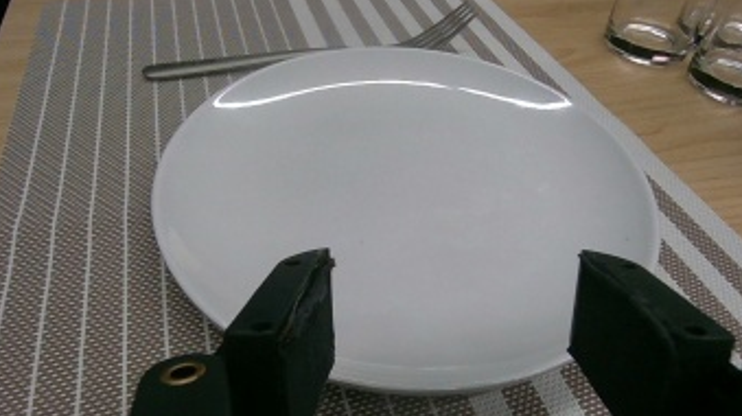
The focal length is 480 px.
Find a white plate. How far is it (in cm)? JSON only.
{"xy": [401, 156], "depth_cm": 22.3}
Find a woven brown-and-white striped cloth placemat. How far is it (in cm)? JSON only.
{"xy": [79, 314], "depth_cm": 16.2}
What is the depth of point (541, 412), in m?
0.153
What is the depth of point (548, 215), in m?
0.205
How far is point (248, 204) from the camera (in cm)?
19.3
